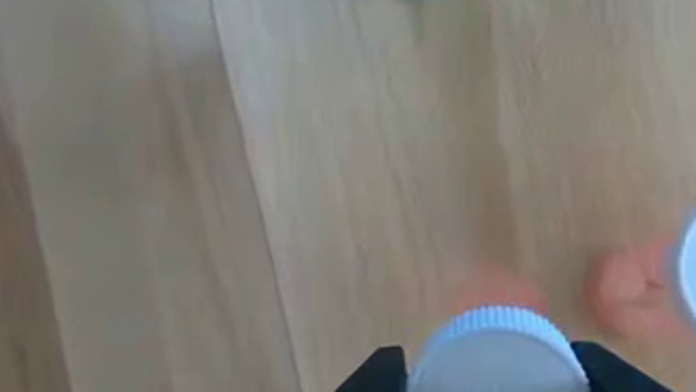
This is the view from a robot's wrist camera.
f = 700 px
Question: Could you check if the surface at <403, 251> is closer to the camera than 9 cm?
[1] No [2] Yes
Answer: 1

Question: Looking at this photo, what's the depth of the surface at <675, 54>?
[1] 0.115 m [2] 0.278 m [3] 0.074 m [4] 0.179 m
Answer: 4

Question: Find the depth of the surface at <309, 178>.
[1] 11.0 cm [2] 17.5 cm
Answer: 2

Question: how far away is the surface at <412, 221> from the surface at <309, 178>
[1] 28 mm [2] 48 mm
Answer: 1

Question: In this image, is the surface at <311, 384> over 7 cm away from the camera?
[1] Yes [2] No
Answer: 1

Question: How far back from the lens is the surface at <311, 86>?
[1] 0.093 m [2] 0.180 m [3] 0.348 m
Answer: 2

